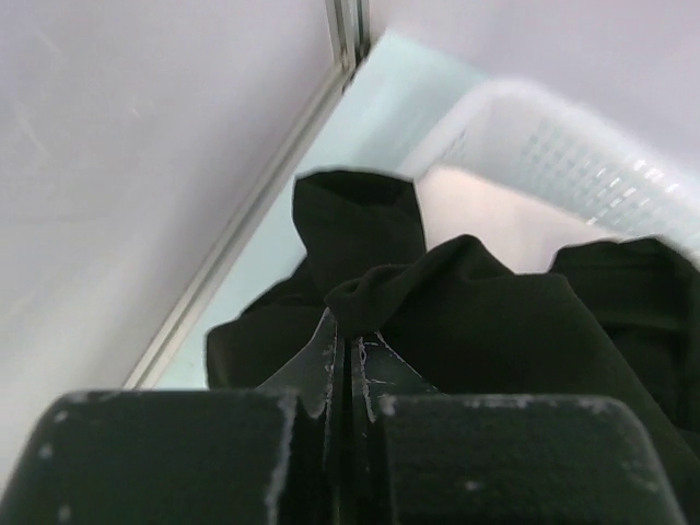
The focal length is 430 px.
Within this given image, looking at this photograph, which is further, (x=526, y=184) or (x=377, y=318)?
(x=526, y=184)

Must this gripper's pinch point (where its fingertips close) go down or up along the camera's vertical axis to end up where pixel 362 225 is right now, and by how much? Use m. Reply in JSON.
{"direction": "up", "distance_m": 0.039}

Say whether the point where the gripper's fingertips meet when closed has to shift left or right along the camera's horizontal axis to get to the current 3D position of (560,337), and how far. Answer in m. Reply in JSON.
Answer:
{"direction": "right", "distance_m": 0.073}

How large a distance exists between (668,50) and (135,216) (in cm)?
38.8

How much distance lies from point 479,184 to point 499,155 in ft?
0.243

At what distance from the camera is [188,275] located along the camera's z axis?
41.8 centimetres

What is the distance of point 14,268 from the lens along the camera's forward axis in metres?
0.243

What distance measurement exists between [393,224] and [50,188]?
192 mm

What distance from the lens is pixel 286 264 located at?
0.380 m

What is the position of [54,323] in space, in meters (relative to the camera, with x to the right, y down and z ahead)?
(-0.208, 0.040, 0.293)

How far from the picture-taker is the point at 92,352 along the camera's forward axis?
34.9cm

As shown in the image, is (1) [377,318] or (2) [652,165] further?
(2) [652,165]

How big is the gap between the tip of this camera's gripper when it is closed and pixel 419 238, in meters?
0.092

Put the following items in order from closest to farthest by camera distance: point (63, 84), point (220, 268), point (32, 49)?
point (32, 49) < point (63, 84) < point (220, 268)

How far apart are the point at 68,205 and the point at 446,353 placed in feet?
0.782

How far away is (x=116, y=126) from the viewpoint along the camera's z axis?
255mm

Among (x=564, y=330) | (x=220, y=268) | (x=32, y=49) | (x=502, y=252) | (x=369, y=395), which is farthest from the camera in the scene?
(x=220, y=268)

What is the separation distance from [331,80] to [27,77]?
309 mm

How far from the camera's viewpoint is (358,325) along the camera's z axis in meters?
0.122

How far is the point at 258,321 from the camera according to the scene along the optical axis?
18.8 cm

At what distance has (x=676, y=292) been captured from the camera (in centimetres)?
18.3

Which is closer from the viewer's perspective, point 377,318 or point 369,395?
point 369,395

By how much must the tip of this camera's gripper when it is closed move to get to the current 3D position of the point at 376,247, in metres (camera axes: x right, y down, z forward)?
(0.013, -0.027, 0.067)

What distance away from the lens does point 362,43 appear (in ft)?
1.442

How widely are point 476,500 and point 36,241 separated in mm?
292

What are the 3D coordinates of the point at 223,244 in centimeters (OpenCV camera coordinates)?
(-13.1, -2.2, 42.8)

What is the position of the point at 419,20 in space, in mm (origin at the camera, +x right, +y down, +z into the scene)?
(59, -223, 384)
